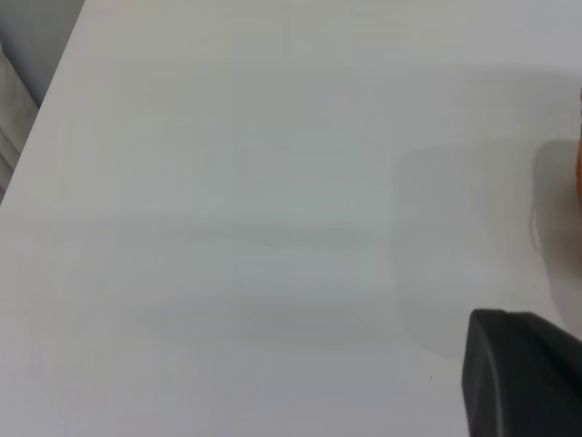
Comparing the spot at (124, 30) with the spot at (15, 327), the nearer to the camera is the spot at (15, 327).
The real-world distance between the spot at (124, 30) and the spot at (149, 123) is approximately 14.2cm.
Of the spot at (461, 342) and the spot at (532, 153), the camera is farther from the spot at (532, 153).
